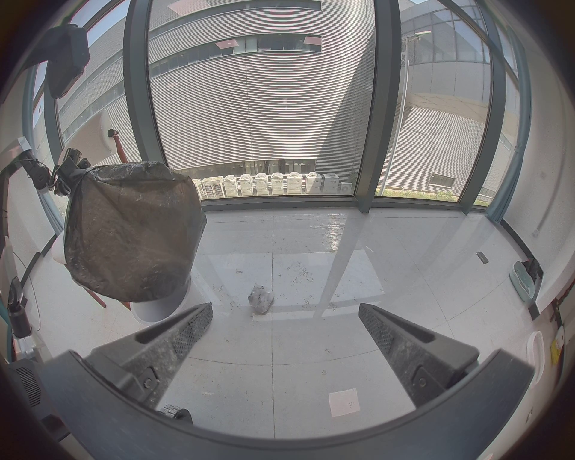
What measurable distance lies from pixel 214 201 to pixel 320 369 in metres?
1.102

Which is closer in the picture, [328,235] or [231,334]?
[231,334]

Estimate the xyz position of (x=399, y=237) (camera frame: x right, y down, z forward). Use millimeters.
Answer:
(653, 37, 775)

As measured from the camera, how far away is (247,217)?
37.45 inches

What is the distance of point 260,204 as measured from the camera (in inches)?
39.73

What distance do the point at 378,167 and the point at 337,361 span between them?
889mm

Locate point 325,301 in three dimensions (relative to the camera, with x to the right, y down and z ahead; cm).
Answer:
(14.9, 26.5, 54.4)

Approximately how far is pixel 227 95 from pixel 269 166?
0.473 metres

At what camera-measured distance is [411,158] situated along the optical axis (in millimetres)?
812

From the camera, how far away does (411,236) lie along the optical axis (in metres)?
0.775

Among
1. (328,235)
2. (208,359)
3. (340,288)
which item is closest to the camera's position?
(208,359)

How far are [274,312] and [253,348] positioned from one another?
147mm

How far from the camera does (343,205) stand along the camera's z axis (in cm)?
100.4

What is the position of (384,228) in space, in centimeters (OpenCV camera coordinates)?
(59.3, -1.4, 83.4)

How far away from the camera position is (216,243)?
789 millimetres

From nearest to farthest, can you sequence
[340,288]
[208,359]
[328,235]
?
1. [208,359]
2. [340,288]
3. [328,235]

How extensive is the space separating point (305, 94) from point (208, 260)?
0.973 m

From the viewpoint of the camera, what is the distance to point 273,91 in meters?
0.626

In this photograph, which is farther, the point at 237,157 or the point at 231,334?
the point at 237,157

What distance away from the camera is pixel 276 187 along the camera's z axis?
3.261ft

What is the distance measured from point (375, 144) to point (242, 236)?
0.871 meters

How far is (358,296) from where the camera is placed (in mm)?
547
